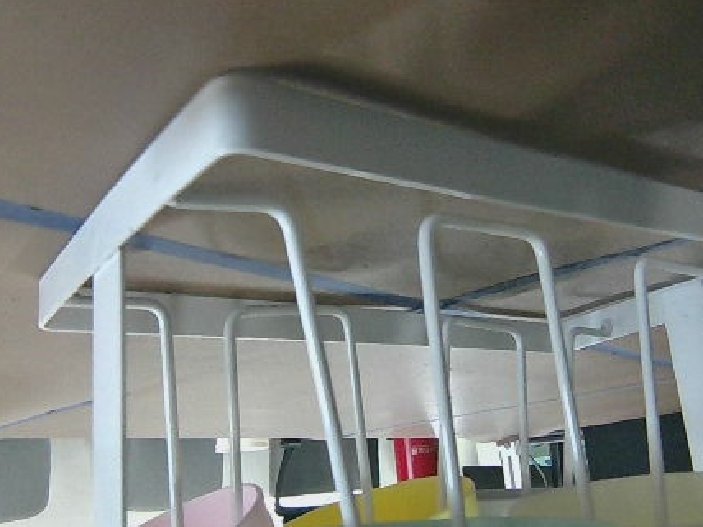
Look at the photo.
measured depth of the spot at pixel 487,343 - 12.6in.
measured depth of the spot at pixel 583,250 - 9.7in.
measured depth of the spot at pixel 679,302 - 11.8in.
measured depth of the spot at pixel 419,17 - 4.7in.
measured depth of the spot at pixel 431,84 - 5.5in.
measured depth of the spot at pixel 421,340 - 11.8in.
